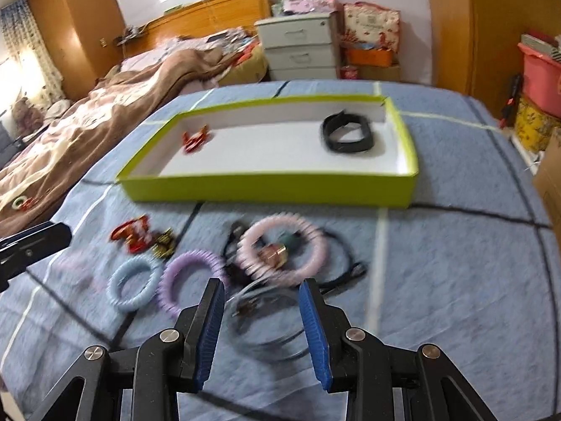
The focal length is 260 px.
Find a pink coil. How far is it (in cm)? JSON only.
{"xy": [248, 258], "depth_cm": 15.7}
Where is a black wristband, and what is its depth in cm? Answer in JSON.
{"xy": [339, 120], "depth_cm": 25.8}
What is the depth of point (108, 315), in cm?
16.6
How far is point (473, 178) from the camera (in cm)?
17.7
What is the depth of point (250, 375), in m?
0.124
